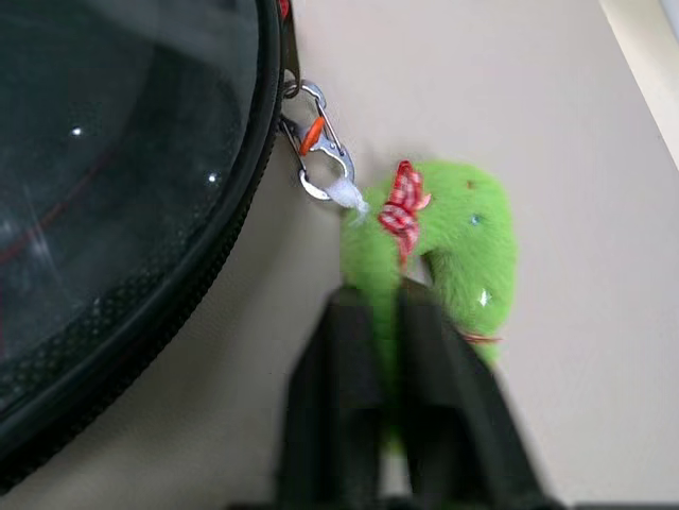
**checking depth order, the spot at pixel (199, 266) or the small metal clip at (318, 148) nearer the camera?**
The spot at pixel (199, 266).

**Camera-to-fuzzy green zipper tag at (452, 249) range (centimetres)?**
About 10.8 centimetres.

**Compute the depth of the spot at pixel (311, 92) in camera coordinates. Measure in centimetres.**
About 11.4 centimetres.

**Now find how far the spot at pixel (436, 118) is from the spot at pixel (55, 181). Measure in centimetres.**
About 11.1 centimetres.

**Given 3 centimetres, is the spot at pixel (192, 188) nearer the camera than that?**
No.

